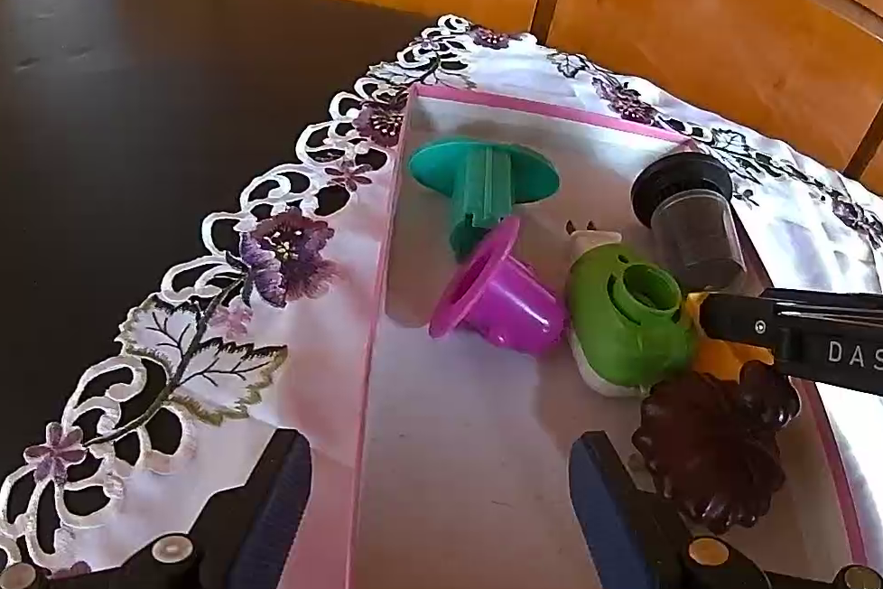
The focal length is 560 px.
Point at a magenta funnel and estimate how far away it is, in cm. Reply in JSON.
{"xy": [495, 293], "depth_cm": 20.1}
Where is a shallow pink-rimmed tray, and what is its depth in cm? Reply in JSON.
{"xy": [469, 570], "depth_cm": 16.4}
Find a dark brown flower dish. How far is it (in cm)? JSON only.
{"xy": [705, 439], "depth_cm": 16.8}
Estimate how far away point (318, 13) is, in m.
0.473
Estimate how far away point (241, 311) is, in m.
0.224
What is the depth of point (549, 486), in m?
0.188
